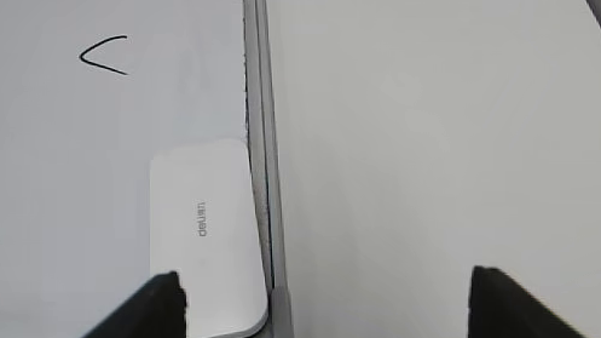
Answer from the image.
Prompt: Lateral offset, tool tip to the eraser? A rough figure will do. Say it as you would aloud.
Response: Sixty-four millimetres to the left

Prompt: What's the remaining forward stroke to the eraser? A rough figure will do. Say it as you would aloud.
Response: Two hundred five millimetres

